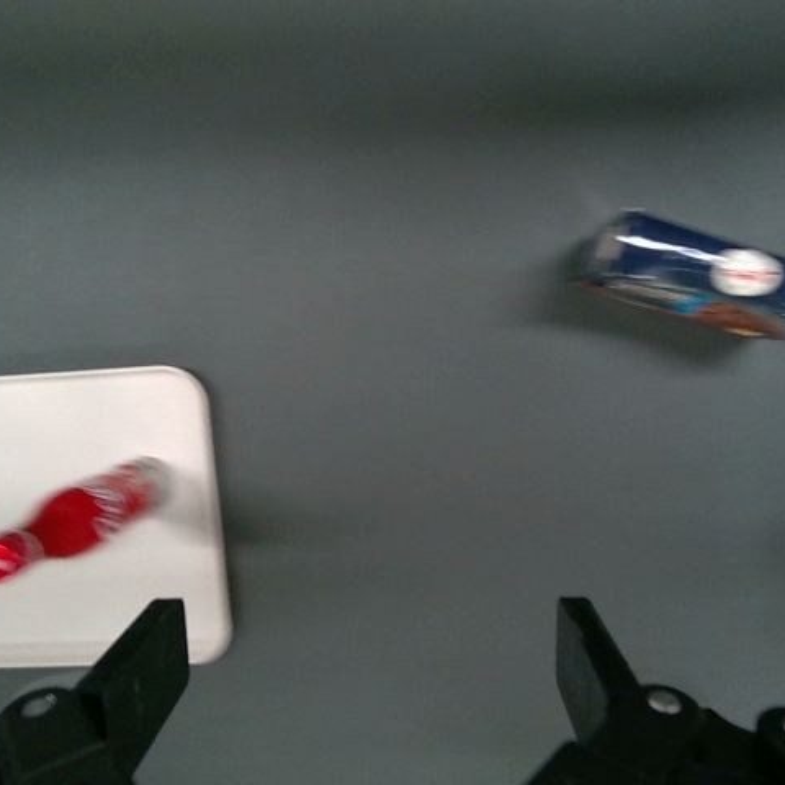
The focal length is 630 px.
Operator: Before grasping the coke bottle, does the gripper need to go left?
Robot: yes
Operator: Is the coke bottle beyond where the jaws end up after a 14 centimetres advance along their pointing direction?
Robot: yes
